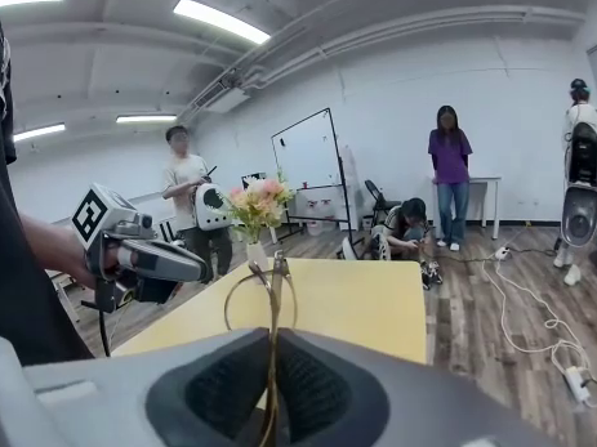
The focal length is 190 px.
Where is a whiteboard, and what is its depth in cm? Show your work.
Position in the image: (306, 147)
Edges: (300, 121), (311, 186)
Size in pixels = √((311 − 300)² + (186 − 121)²) = 66 px
True size ≈ 89.9 cm
Depth = focal length × true size / size in pixels = 190 × 89.9 / 66 = 258.8 cm
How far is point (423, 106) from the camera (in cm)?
206.8
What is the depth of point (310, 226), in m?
3.393
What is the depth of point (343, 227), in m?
3.274
